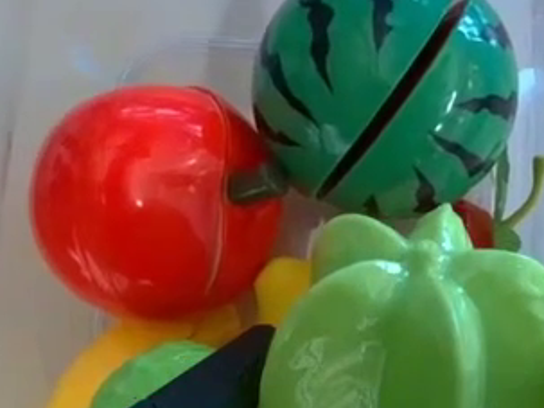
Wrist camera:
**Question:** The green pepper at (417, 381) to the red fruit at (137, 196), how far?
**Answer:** 0.083 m

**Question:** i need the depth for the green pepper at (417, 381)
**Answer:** 0.082 m

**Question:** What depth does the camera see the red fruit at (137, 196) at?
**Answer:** 0.133 m

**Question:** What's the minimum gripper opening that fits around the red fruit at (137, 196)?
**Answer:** 0.059 m

